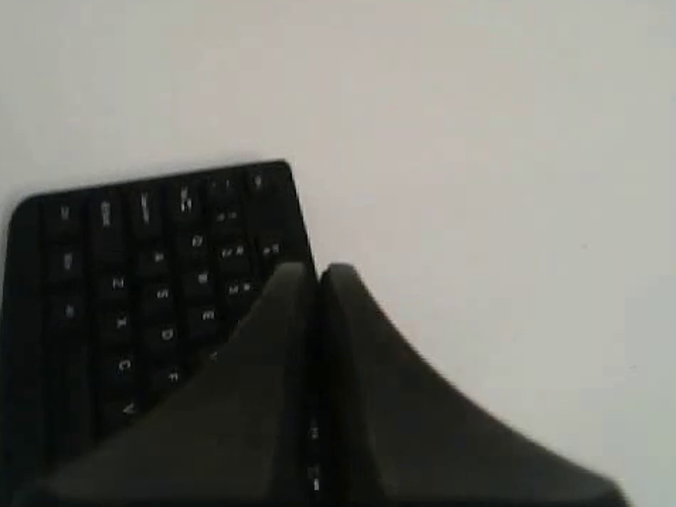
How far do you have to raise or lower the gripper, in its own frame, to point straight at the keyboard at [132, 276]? 91 mm down.
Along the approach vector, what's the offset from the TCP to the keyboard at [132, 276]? Approx. 182 mm.
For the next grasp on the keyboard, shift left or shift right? Left.
